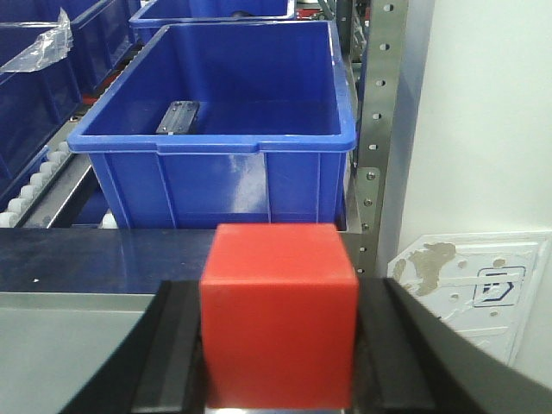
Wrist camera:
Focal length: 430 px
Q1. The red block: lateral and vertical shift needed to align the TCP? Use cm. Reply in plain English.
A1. Needs 0.1 centimeters to the right and 2.0 centimeters up to point at the red block.

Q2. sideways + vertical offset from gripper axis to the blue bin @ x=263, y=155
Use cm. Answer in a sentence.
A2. The in-plane displacement from the gripper axis to the blue bin @ x=263, y=155 amounts to 1.0 centimeters to the left and 6.7 centimeters down.

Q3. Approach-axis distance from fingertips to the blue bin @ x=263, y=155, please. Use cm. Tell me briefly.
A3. Approximately 37.8 centimeters.

